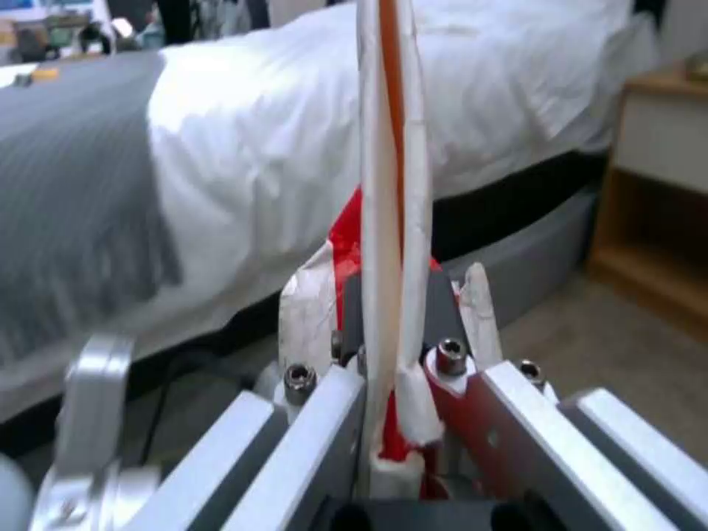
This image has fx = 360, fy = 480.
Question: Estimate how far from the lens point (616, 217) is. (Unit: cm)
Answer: Roughly 105.9 cm.

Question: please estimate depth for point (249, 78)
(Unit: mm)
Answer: Roughly 567 mm.

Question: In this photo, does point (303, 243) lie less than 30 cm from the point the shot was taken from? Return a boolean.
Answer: False

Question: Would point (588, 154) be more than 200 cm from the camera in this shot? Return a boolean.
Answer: False

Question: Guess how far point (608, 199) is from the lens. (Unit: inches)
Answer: Roughly 40.1 in.

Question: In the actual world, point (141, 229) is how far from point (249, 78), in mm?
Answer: Roughly 237 mm.

